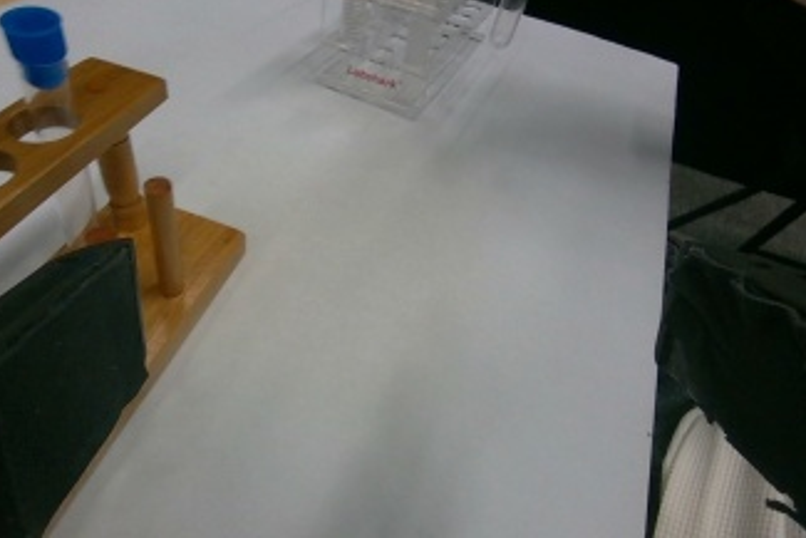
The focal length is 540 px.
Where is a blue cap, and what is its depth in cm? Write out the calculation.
Location: (31, 23)
Edges: (28, 8), (44, 88)
Size in pixels = √((44 − 28)² + (88 − 8)²) = 82 px
True size ≈ 2.3 cm
Depth = focal length × true size ÷ size in pixels = 540 × 2.3 ÷ 82 = 15.1 cm
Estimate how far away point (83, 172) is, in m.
0.20
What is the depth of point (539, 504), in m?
0.20
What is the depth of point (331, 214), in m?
0.29
